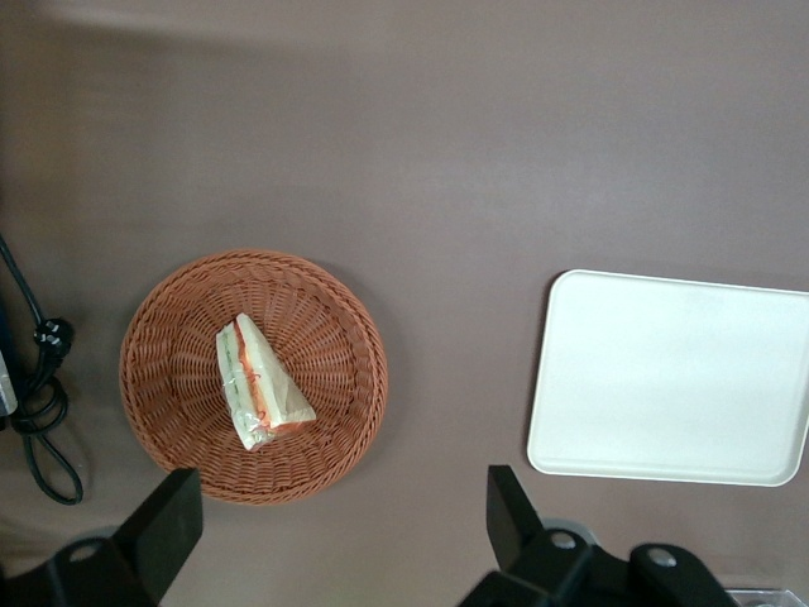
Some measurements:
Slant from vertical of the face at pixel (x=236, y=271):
30 degrees
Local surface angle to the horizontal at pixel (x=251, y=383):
41 degrees
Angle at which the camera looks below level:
81 degrees
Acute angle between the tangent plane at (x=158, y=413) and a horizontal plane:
61 degrees
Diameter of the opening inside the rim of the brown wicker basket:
27.2 cm
